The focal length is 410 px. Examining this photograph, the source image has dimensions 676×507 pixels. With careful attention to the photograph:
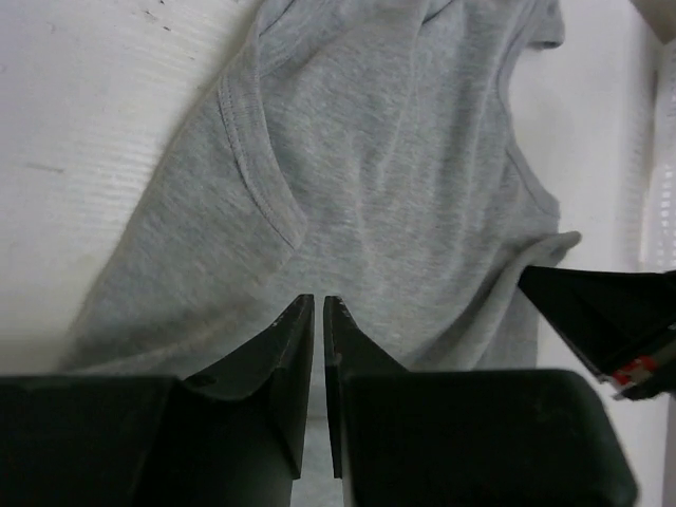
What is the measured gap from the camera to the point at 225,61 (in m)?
0.161

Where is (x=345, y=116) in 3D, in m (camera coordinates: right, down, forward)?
(0.007, -0.066, 0.192)

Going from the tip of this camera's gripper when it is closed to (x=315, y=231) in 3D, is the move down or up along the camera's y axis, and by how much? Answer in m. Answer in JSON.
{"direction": "up", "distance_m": 0.029}

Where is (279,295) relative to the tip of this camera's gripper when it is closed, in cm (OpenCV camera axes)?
(-1.7, -0.1, 2.9)

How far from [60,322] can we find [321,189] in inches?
4.41

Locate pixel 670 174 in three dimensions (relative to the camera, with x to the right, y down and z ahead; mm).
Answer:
(365, -91, 438)

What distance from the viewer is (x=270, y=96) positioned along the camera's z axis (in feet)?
0.561

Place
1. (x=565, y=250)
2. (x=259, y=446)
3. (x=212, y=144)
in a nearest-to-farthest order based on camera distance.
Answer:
1. (x=259, y=446)
2. (x=212, y=144)
3. (x=565, y=250)

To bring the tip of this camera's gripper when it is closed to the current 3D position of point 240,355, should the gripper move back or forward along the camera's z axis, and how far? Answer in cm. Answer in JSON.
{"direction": "back", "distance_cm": 5.9}

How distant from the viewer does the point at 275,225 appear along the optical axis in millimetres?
173

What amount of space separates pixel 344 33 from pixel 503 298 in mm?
192

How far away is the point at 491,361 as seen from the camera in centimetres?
28.3

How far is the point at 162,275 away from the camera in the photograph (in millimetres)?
149

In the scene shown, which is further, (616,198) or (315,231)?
(616,198)

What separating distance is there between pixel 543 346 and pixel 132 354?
30.5 cm

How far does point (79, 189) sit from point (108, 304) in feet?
0.127

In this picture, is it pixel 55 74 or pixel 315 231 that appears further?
pixel 315 231

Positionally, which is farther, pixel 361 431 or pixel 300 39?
pixel 300 39

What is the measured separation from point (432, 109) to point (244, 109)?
0.121 m

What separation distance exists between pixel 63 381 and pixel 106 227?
0.118 m

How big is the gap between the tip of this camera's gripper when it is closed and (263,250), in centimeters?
3.8

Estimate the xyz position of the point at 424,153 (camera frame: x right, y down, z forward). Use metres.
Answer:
(0.053, -0.060, 0.233)

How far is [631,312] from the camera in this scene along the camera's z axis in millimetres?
234

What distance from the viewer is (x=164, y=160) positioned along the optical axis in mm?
147

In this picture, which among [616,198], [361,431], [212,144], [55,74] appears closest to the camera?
[361,431]

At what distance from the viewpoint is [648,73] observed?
0.444 metres

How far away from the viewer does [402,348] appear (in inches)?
8.96
